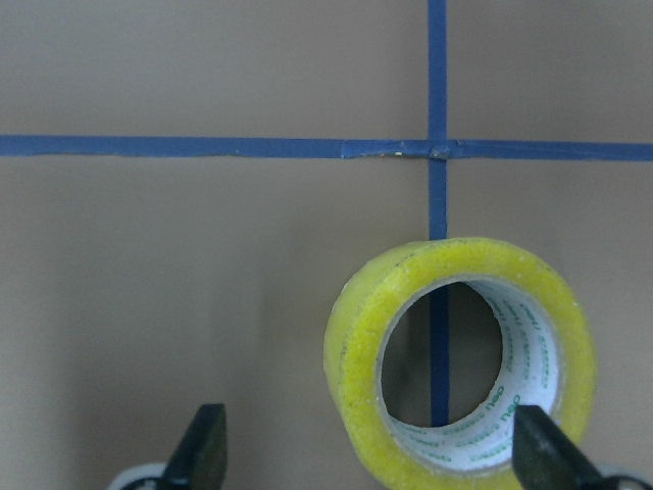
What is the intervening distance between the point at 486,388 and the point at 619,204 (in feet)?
0.394

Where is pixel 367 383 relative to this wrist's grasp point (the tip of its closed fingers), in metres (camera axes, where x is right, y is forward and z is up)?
(0.002, 0.021, 0.005)

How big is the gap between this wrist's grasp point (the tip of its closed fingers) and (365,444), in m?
0.027

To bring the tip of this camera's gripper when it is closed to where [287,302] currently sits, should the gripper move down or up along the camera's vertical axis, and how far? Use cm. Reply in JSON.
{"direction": "up", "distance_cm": 3.1}

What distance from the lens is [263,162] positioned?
0.732 ft

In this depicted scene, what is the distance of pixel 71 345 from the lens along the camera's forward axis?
0.209m

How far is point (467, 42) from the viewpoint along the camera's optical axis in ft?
0.783

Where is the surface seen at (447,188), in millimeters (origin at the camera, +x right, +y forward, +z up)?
(58, 236, 28)

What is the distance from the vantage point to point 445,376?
23.3 centimetres

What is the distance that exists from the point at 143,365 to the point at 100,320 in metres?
0.028

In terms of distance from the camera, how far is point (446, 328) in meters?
0.234

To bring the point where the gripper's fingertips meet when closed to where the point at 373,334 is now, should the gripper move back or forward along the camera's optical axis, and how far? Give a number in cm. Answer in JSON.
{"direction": "forward", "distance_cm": 2.1}

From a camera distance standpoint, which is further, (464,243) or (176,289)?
(176,289)

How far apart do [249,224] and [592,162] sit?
0.591 feet

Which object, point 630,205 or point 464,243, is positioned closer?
point 464,243

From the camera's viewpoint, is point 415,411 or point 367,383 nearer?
point 367,383

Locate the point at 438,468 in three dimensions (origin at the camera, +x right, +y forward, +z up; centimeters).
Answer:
(4.3, 18.7, -8.9)

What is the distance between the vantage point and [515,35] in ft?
0.795

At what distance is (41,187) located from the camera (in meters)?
0.209

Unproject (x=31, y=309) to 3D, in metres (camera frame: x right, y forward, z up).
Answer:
(-0.132, 0.207, -0.029)

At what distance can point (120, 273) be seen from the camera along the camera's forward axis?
0.213 m

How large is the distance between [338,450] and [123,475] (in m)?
0.098

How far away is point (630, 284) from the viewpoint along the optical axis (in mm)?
249

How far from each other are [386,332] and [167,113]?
139 mm

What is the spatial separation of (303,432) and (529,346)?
0.112m

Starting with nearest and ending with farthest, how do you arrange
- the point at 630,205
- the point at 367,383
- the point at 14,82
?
the point at 367,383 < the point at 14,82 < the point at 630,205

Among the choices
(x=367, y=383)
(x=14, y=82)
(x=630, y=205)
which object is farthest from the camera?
(x=630, y=205)
